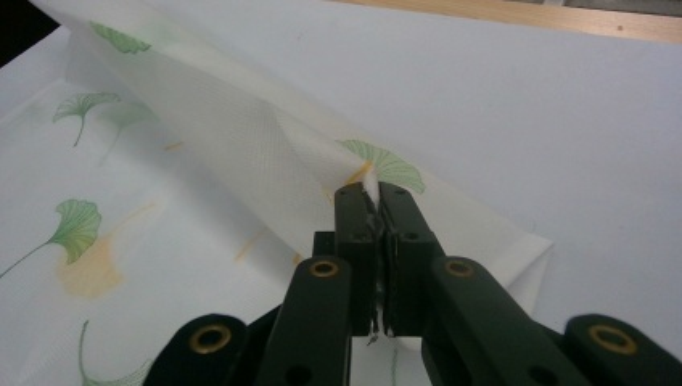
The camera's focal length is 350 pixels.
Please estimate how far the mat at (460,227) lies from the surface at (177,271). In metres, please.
About 0.145 metres.
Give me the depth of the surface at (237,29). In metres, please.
About 0.300 metres.
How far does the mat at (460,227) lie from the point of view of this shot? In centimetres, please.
About 16.7 centimetres.
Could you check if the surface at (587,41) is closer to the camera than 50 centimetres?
Yep.
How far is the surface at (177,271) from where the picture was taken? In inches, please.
About 7.2 inches.
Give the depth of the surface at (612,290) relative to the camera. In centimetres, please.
About 14.1 centimetres.
